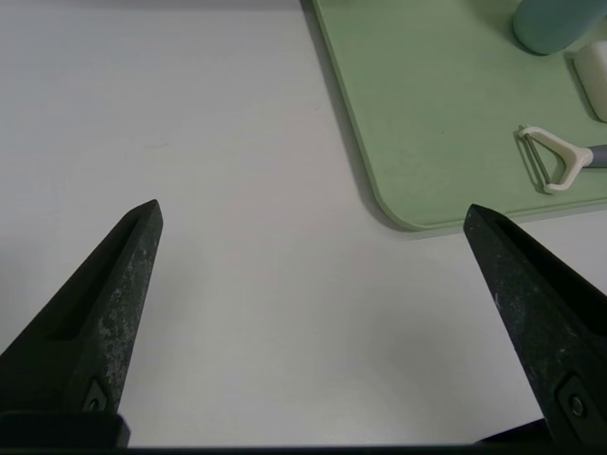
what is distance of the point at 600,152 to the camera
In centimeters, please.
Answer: About 37.6 cm from the camera.
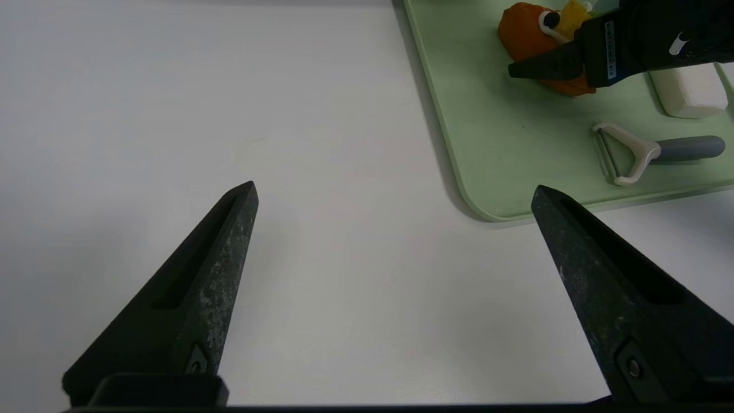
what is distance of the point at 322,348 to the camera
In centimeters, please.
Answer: About 23.8 cm from the camera.
